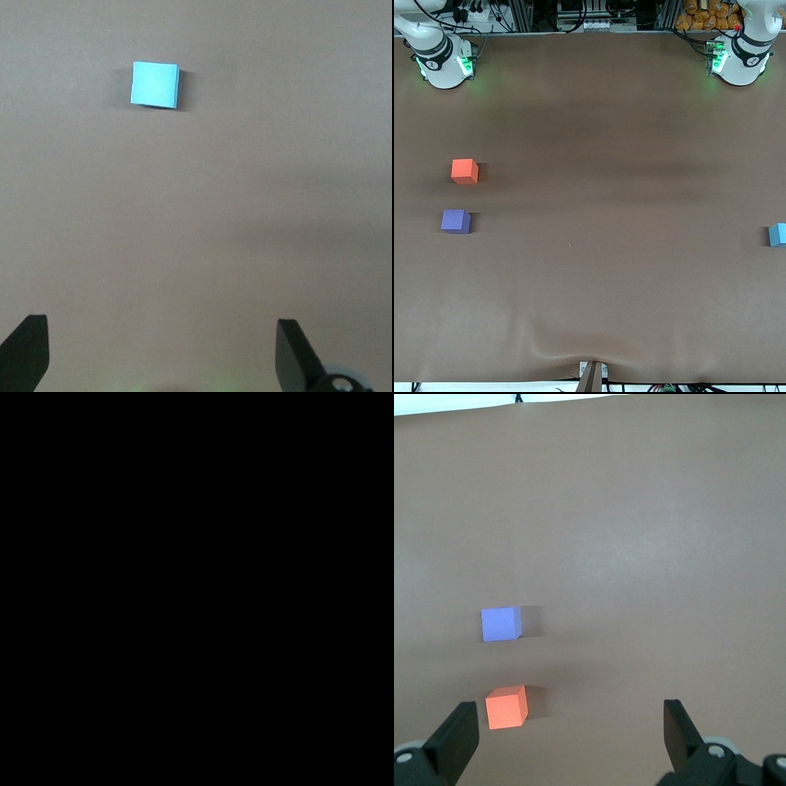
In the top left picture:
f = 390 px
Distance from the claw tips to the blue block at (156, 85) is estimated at 0.434 m.
